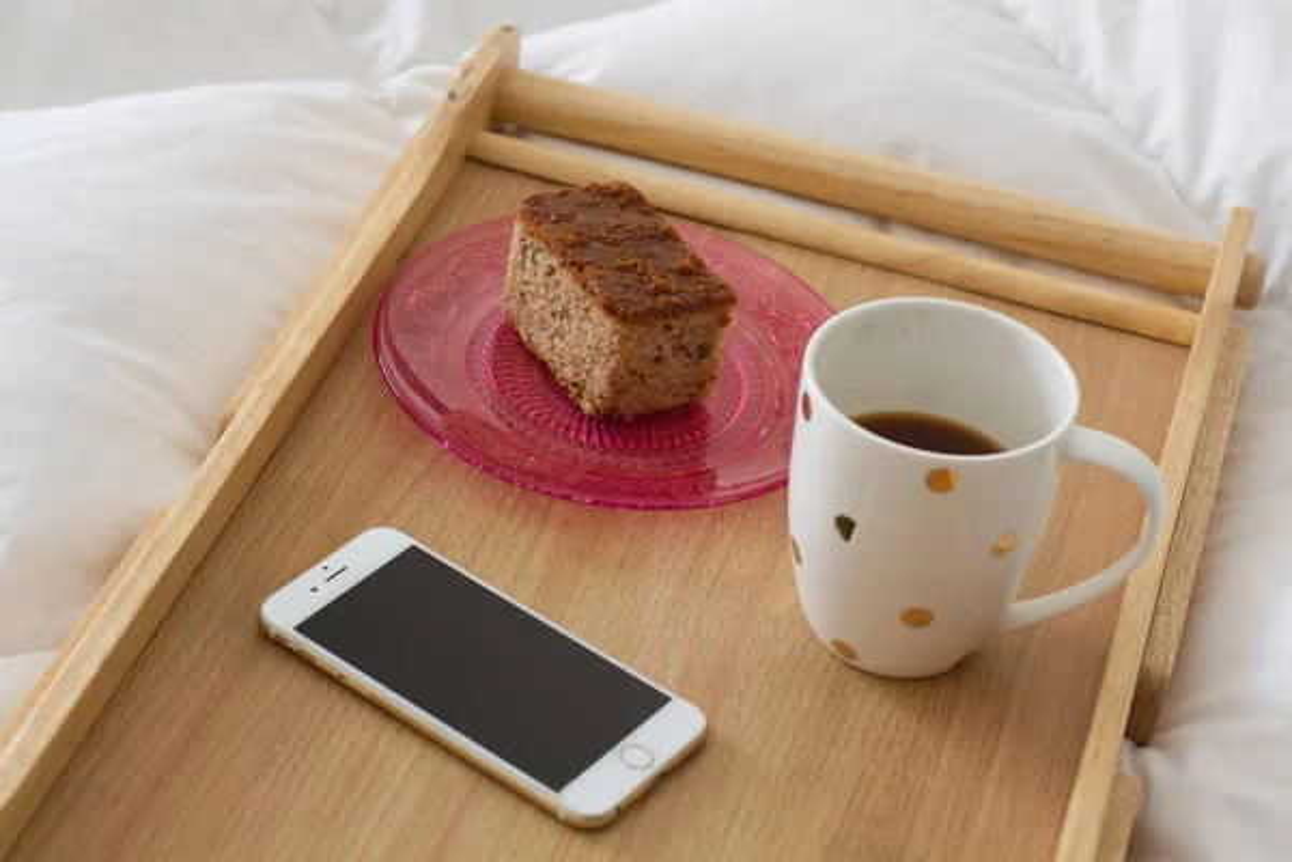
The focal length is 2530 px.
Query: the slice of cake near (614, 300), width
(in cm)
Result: 6.5 centimeters
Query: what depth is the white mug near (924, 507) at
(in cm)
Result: 77.3 centimeters
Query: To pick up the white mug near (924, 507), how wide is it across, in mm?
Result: 118 millimeters
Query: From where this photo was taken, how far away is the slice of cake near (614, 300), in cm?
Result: 87.7 centimeters
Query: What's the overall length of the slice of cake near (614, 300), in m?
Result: 0.094 meters
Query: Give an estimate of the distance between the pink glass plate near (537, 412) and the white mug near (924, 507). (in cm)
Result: 18.5 centimeters
